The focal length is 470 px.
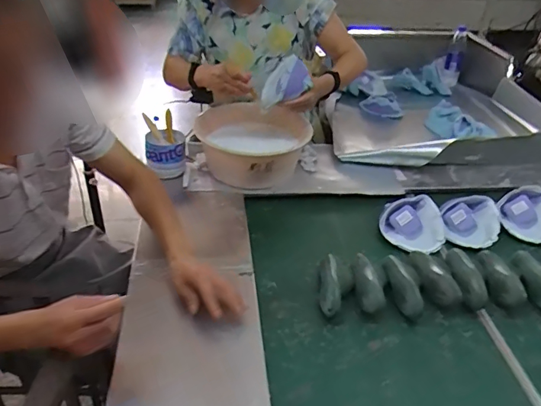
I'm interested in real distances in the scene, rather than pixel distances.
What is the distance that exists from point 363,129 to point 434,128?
0.227 m

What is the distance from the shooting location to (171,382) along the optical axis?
0.786 meters

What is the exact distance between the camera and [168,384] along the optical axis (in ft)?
2.569

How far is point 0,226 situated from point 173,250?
0.305 meters

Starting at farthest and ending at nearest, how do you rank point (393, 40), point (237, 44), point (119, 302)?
point (393, 40) > point (237, 44) > point (119, 302)

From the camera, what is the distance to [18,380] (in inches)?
38.48

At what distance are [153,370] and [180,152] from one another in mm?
584

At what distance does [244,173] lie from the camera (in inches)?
46.05

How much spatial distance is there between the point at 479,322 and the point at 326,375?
0.339 m

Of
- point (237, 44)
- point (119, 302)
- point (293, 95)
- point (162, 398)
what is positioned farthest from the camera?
point (237, 44)

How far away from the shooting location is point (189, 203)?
121.2 centimetres

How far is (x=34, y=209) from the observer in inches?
34.73

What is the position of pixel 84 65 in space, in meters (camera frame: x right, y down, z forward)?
(-0.532, -0.393, 1.341)

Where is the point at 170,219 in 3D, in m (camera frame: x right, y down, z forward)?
(-0.207, 0.035, 0.966)

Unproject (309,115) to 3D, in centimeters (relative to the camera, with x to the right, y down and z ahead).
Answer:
(12.3, -27.4, 147.3)

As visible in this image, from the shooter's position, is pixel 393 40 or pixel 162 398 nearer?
pixel 162 398

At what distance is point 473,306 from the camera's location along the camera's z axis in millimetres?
899

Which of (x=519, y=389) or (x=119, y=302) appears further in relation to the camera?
(x=519, y=389)

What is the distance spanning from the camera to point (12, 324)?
0.672 metres

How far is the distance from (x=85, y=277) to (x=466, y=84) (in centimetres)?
167.4

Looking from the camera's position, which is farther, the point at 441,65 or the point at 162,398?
the point at 441,65

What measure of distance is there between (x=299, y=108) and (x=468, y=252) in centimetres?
52.6

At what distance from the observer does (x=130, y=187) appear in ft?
3.278
